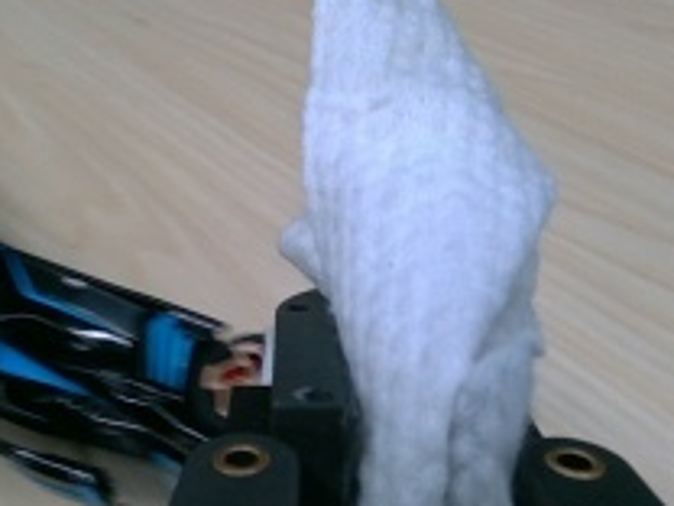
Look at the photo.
true distance the folded white wipe at (419, 231) to the surface at (393, 21) (cm) = 3.5
the folded white wipe at (419, 231) camera depth (cm) = 8.2
the surface at (393, 21) z distance from camera (cm) = 10.1
deeper of the surface at (546, 264) and the surface at (209, 98) = surface at (209, 98)
